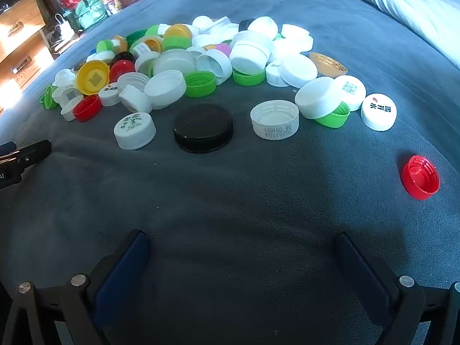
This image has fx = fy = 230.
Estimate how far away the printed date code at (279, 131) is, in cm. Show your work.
Physical span ≈ 1.8 cm
Edges: (264, 133), (292, 130)
Span in the image = √((292 - 264)² + (133 - 130)²) = 28 px
Depth = focal length · physical span / span in the image = 230 · 1.8 / 28 = 14.8 cm
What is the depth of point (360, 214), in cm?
11.3
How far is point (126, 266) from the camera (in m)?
0.081
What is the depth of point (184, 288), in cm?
9.5
